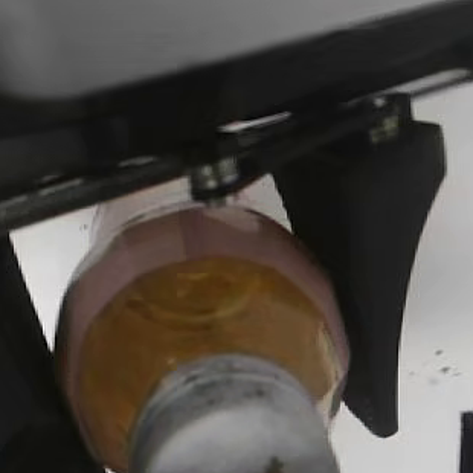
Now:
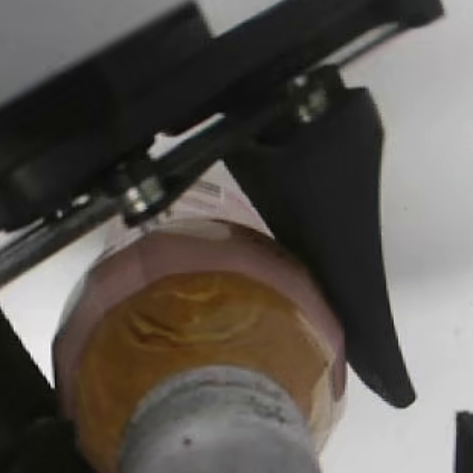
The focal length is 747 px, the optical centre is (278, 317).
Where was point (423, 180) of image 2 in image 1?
hidden
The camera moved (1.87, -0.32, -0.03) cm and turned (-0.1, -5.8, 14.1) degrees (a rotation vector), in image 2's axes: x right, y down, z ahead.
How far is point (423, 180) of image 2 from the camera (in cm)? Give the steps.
In image 1: hidden, so can't triangulate
Depth ≈ 32.2 cm
